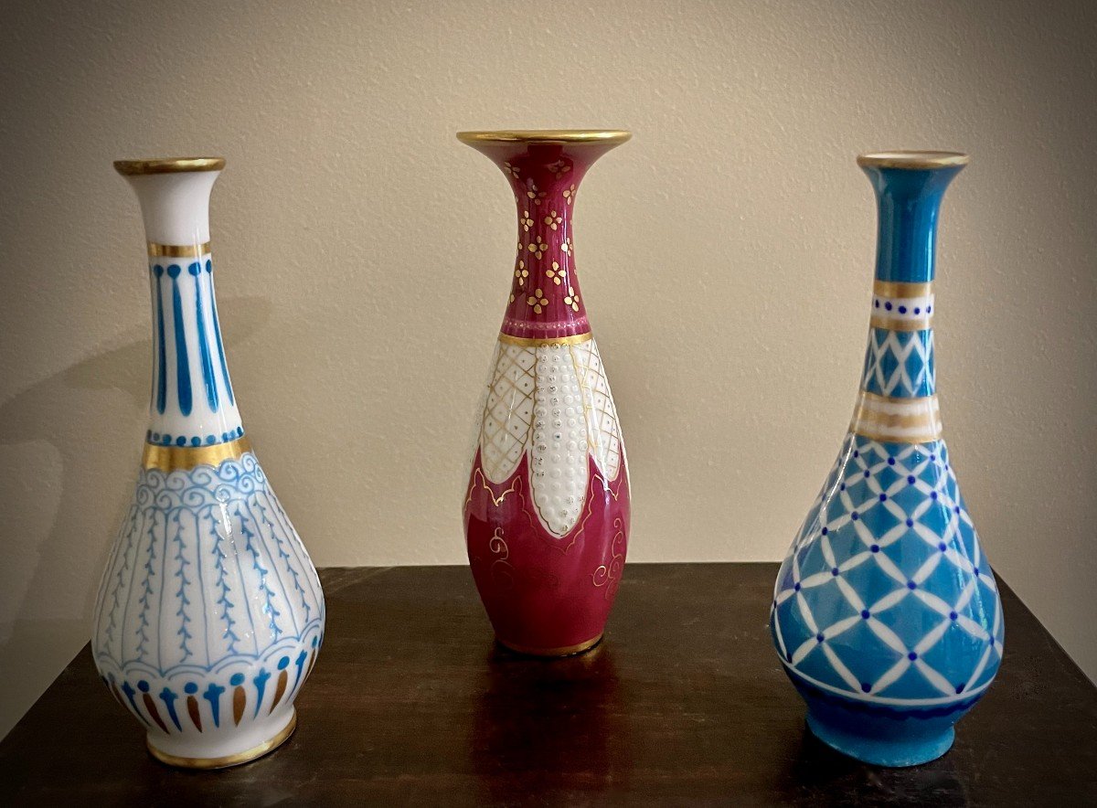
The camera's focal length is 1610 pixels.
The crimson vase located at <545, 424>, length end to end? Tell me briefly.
I'd say 0.127 m.

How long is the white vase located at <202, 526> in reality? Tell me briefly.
Around 0.134 m long.

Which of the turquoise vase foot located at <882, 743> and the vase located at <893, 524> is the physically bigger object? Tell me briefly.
Going with the vase.

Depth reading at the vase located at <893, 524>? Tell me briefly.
Roughly 0.353 m.

